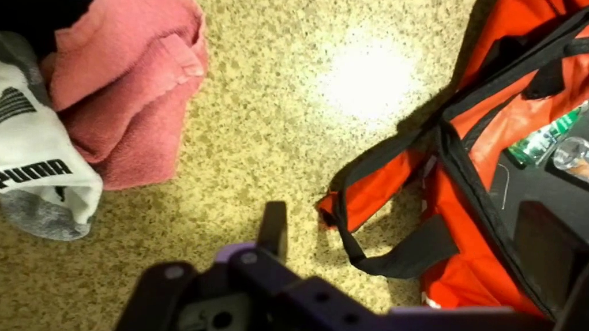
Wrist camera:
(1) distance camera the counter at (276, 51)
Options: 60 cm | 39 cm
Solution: 39 cm
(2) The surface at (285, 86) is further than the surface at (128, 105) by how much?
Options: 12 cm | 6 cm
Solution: 6 cm
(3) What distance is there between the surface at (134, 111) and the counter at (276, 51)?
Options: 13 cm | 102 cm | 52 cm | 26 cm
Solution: 13 cm
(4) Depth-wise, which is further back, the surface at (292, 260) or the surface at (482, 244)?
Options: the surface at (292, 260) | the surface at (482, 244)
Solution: the surface at (292, 260)
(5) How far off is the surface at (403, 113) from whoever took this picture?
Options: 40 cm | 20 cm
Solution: 40 cm
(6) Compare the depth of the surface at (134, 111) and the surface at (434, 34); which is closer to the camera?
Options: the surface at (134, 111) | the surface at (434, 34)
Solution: the surface at (134, 111)
